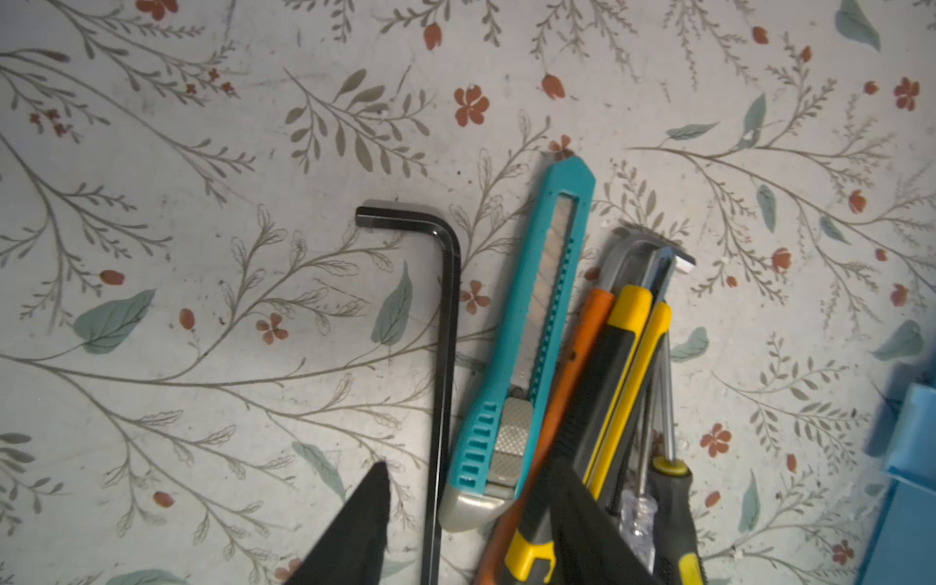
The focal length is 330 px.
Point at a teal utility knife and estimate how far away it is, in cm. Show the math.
Position in the image: (492, 458)
Endpoints: (468, 529), (586, 166)
Span in pixels = sqrt((586 - 468)^2 + (529 - 166)^2) = 382 px
Real span ≈ 15.5 cm
Depth = focal length * real span / span in pixels = 330 * 15.5 / 382 = 13.4 cm
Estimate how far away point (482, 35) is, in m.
0.145
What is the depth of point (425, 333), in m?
0.149
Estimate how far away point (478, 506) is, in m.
0.138
